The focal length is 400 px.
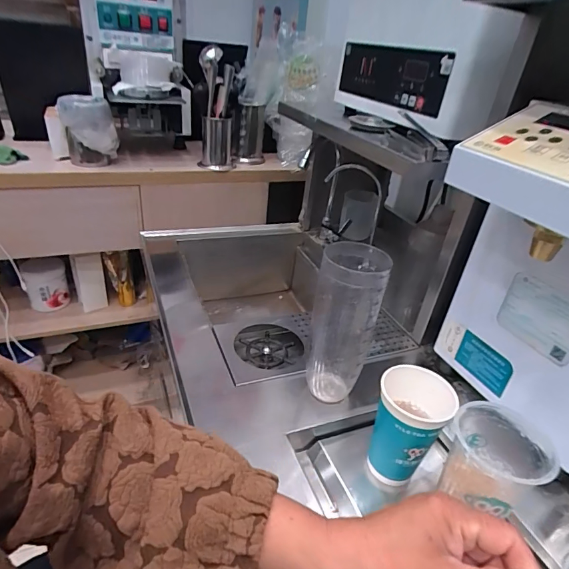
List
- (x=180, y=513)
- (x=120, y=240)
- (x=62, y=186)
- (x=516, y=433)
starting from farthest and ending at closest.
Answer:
1. (x=120, y=240)
2. (x=62, y=186)
3. (x=516, y=433)
4. (x=180, y=513)

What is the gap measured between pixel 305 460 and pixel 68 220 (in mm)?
841

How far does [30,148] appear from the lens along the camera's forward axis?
1.10 m

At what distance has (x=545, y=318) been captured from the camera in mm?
495

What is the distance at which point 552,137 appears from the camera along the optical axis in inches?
15.60

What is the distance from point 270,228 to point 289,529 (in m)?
0.88

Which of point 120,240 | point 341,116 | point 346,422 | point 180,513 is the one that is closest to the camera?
point 180,513

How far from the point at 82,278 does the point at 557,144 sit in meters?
1.23

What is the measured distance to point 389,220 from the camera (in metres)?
1.14

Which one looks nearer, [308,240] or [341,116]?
[341,116]

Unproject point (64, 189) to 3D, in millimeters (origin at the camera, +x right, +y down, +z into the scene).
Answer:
(-535, -231, 982)

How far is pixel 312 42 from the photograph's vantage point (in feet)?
3.41

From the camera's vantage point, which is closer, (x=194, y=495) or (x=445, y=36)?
(x=194, y=495)

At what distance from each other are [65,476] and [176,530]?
0.256 feet

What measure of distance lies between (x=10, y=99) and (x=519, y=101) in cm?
130.5

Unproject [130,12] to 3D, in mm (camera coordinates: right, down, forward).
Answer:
(-411, -726, 1078)

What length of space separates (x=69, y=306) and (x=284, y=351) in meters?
0.88

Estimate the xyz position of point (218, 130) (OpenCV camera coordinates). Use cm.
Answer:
(-17.8, -41.7, 109.8)

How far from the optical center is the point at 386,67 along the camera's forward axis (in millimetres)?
683

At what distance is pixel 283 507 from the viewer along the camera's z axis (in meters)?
0.26

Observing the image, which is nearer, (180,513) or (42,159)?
(180,513)

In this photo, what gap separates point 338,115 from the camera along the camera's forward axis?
0.86 meters

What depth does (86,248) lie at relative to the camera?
1066 millimetres
